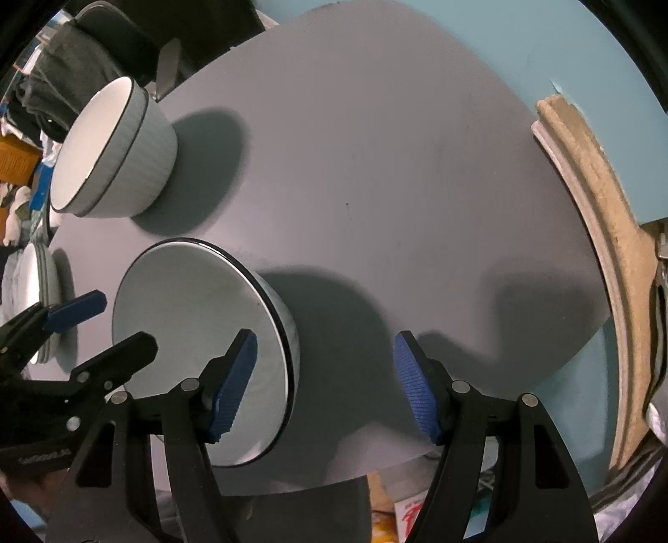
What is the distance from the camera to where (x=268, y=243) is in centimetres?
16.1

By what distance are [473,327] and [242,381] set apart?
0.13 meters

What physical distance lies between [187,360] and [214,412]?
0.10 meters

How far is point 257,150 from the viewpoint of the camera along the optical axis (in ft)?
0.55

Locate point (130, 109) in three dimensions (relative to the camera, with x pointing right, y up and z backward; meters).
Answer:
(-0.124, 0.105, -0.105)

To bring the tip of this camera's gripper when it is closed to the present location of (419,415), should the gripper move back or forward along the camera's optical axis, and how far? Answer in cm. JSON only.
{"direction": "back", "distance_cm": 5.1}

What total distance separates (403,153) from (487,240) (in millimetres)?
77

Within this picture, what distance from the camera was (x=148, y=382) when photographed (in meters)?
0.12

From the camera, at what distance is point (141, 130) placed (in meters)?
0.12

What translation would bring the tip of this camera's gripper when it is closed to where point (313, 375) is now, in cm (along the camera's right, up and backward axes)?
(-0.8, -2.7, -2.0)

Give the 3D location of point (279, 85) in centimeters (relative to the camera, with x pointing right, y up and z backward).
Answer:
(-3.7, 15.3, -16.9)

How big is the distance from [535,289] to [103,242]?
1.253 feet

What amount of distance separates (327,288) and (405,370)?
7.0 cm

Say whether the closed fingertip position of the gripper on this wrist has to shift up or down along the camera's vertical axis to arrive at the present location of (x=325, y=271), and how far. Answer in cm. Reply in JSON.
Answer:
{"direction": "up", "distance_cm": 3.7}

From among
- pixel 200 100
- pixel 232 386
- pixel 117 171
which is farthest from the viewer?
pixel 200 100

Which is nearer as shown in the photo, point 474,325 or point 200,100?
point 474,325

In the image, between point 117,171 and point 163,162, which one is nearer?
point 117,171

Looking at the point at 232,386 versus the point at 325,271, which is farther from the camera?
the point at 325,271

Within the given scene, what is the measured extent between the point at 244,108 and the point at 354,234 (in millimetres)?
140

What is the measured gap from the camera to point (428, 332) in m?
0.14

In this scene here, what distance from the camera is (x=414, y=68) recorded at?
151 mm

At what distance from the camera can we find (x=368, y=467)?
0.14 meters

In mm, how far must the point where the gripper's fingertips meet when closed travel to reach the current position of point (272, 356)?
36

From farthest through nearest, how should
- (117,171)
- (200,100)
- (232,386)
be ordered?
(200,100) > (117,171) > (232,386)

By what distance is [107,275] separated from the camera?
19.1 centimetres

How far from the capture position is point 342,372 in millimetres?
147

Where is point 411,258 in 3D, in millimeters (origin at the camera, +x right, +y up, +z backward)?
(51, 8, -146)
